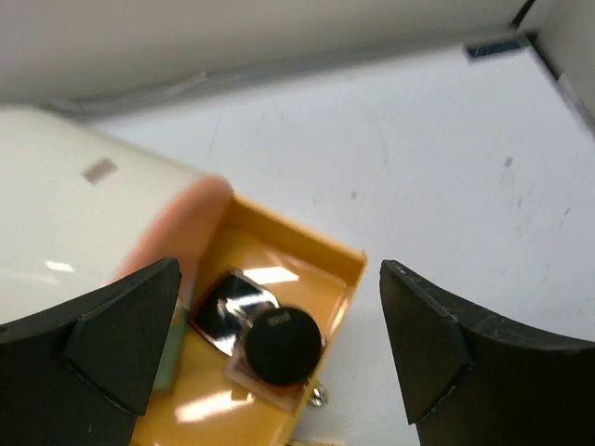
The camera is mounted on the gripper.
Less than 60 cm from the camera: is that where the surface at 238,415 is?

Yes.

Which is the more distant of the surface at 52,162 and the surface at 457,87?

The surface at 457,87.

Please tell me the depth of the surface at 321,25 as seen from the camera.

Approximately 56.5 cm.

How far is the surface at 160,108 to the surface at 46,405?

Approximately 53.9 cm.

